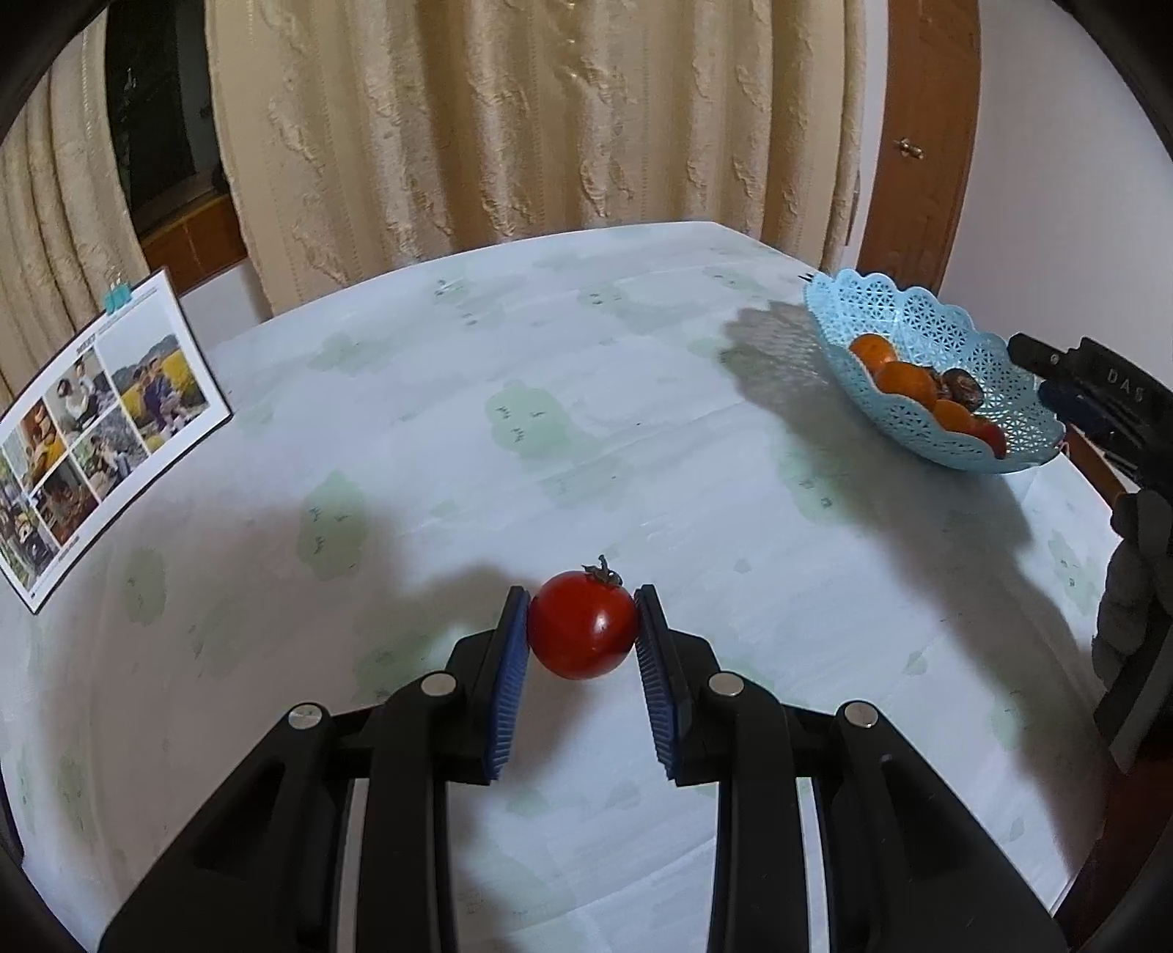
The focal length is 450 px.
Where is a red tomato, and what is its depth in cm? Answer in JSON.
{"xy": [580, 623], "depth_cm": 10.6}
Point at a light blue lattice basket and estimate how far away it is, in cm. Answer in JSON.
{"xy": [849, 306], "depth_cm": 29.2}
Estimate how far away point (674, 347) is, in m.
0.304
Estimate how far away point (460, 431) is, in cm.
25.3
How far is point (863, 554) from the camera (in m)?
0.186
